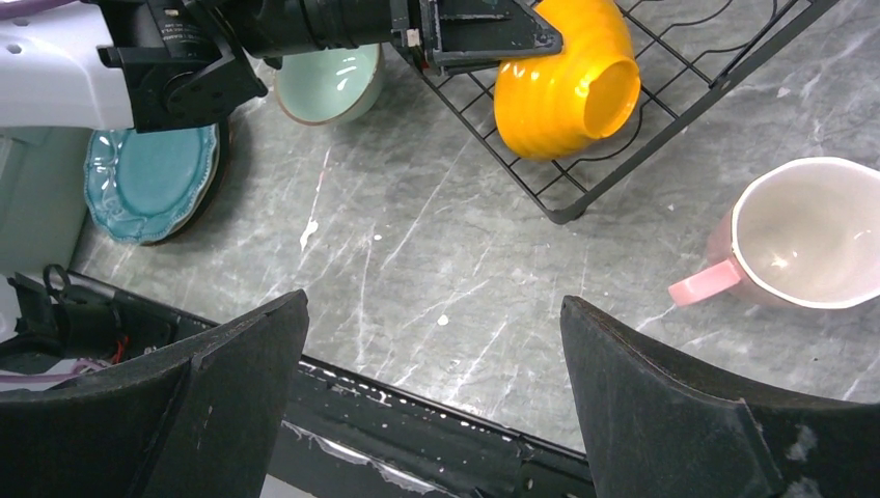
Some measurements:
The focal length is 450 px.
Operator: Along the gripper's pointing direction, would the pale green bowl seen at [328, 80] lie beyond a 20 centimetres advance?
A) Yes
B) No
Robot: A
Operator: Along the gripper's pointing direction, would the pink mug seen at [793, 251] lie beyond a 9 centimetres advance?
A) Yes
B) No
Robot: A
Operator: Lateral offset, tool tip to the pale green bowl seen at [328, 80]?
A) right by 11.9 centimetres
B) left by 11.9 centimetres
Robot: B
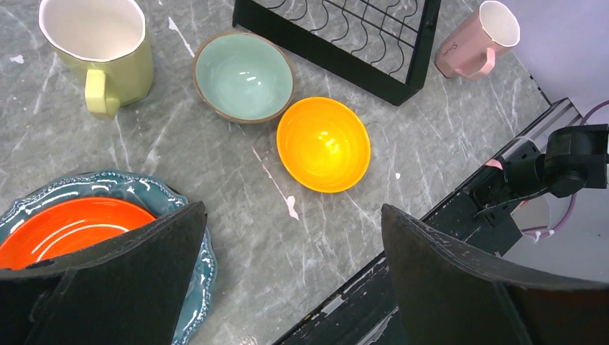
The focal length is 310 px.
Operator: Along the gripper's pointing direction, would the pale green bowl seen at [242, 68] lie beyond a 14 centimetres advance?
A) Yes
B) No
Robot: A
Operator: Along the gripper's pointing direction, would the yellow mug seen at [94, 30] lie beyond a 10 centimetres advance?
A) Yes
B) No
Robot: A
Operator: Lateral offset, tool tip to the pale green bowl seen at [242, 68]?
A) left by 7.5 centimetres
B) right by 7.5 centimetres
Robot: A
